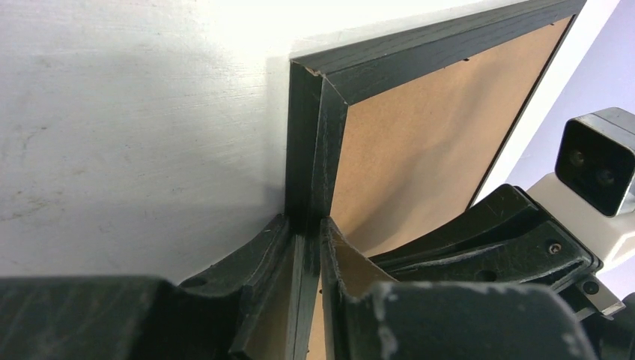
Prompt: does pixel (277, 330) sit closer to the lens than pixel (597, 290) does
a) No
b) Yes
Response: b)

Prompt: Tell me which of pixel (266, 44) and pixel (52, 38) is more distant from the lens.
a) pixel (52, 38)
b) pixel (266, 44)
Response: b)

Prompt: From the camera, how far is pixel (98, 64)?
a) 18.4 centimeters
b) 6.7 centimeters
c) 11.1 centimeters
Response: b)

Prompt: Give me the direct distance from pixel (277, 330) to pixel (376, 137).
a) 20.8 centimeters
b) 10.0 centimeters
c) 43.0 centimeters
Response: b)

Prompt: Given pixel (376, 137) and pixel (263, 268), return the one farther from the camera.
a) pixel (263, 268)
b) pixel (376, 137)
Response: b)

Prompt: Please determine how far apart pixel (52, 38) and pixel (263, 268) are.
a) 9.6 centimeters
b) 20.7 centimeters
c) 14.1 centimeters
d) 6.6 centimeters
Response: d)

